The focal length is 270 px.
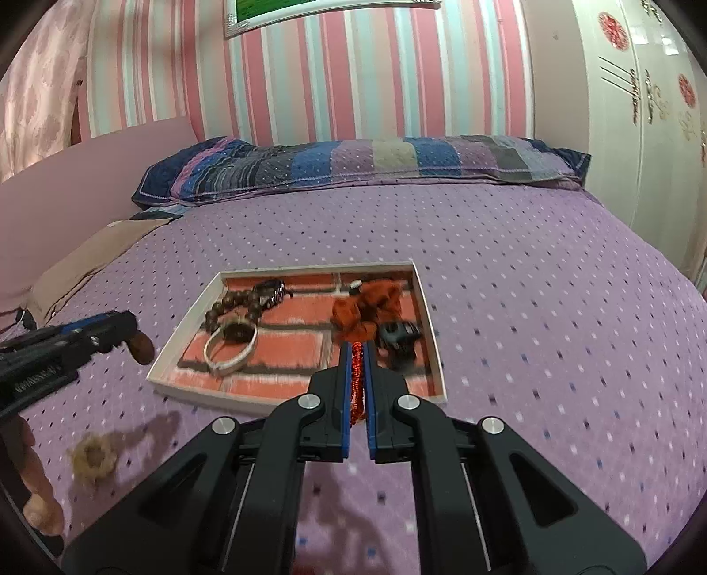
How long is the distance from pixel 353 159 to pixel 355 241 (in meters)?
0.562

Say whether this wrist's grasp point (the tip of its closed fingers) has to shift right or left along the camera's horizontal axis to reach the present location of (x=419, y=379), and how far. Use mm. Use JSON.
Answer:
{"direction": "right", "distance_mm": 70}

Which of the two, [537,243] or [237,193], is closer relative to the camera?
[537,243]

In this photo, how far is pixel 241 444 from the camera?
2.27 inches

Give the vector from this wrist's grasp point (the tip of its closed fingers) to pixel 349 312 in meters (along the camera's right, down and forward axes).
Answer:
(-0.004, -0.001, 0.183)

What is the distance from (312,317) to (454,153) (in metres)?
0.898

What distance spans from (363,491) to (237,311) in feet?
1.037

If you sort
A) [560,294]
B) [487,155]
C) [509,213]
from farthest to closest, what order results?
[487,155], [509,213], [560,294]

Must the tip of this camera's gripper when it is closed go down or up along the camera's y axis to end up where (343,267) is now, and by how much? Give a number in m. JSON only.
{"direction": "up", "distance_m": 0.058}

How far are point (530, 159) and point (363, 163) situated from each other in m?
0.742

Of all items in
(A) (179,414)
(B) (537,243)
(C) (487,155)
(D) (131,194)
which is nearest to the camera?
(A) (179,414)

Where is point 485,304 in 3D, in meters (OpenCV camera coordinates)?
(0.192, 0.033, 0.360)

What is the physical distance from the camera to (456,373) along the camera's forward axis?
272 mm

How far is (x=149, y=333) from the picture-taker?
0.362 metres

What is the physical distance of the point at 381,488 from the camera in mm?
176

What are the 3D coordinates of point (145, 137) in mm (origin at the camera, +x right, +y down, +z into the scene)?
(-1234, -855, 1104)

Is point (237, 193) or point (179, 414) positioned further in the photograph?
point (237, 193)

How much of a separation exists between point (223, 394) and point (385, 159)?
954mm

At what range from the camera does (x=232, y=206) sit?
37.79 inches

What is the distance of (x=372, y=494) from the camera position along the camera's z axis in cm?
17.2

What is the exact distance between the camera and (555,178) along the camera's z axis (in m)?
0.852

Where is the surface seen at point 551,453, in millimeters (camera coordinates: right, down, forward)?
(184, 159, 163)

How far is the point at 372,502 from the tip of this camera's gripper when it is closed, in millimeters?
145

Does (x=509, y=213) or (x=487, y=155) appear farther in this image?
(x=487, y=155)

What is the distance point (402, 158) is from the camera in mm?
943

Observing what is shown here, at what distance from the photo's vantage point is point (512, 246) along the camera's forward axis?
490 mm

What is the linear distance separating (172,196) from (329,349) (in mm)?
1295
